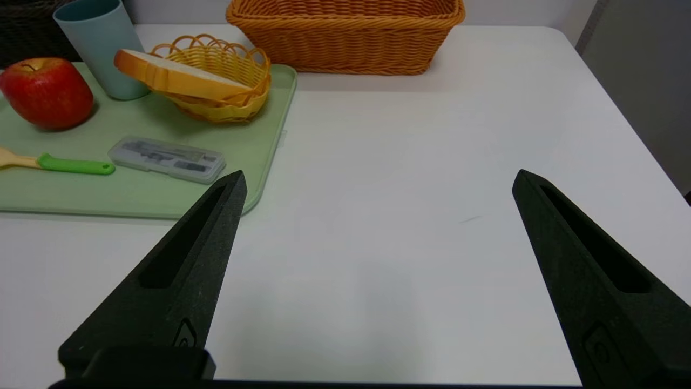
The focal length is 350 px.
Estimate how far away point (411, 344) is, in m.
0.24
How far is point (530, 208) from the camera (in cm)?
10.7
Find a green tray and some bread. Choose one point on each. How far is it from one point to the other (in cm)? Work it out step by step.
Green tray: at (137, 193), depth ≈ 34.2 cm
Bread: at (171, 77), depth ≈ 31.3 cm
Difference in the image plane ≈ 11.4 cm
Depth difference = 34.2 − 31.3 = 2.9 cm
Total distance = √(difference in the image plane² + depth difference²) = √(11.4² + 2.9²) = 11.8 cm
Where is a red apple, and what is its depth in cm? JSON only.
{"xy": [44, 87], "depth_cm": 37.2}
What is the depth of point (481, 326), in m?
0.25
